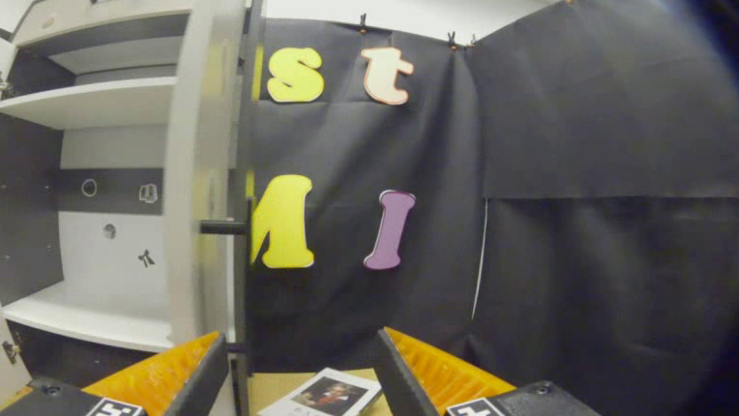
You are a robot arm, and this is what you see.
Which has the larger distance to the camera, the surface at [386, 11] or the surface at [132, 196]? Answer: the surface at [386, 11]
Which has the larger distance to the camera, the surface at [65, 280] or the surface at [259, 164]? Answer: the surface at [259, 164]
Which has the larger distance to the camera, the surface at [144, 381] or the surface at [399, 138]? Answer: the surface at [399, 138]
